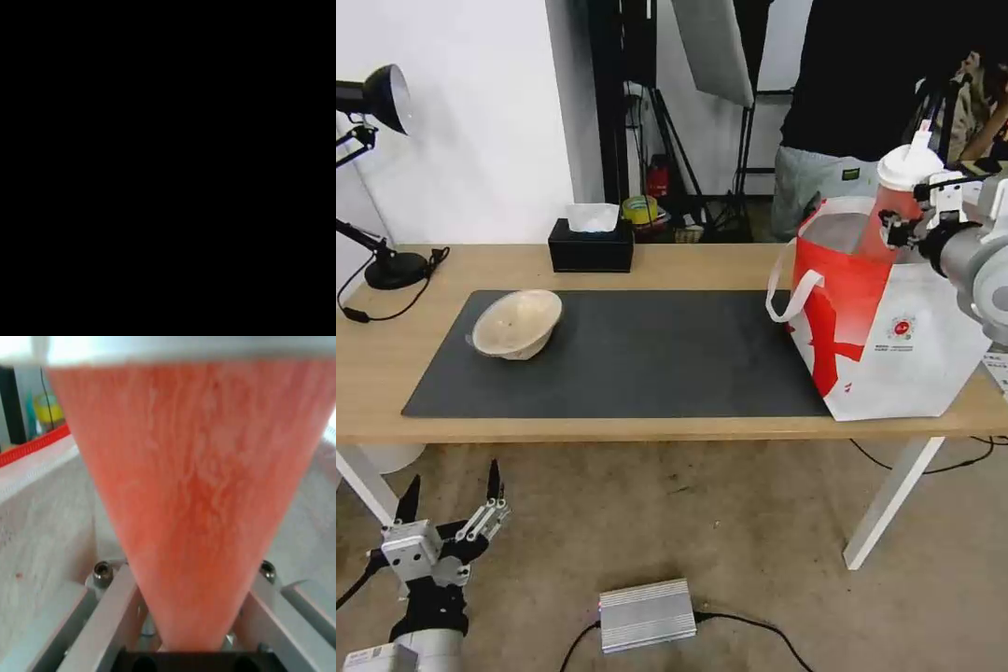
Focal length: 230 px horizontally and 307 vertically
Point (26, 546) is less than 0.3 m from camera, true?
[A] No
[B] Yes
[B]

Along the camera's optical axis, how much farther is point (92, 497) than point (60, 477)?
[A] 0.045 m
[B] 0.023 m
[A]

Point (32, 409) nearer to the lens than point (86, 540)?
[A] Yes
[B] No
[B]

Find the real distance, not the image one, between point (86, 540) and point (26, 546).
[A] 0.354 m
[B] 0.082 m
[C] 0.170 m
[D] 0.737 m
[B]

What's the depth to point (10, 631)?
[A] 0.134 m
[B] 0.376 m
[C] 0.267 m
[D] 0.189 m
[D]

